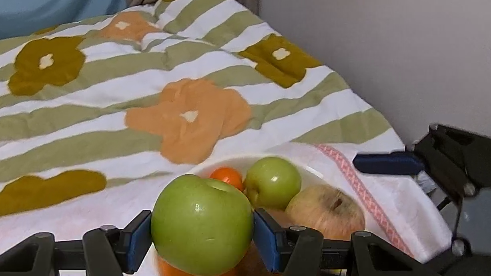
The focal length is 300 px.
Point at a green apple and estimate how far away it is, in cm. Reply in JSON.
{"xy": [201, 218], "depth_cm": 12.3}
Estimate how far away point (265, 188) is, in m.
0.264
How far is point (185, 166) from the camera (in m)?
0.574
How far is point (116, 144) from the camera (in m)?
0.586
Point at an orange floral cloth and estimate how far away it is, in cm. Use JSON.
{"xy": [194, 113], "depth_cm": 66.3}
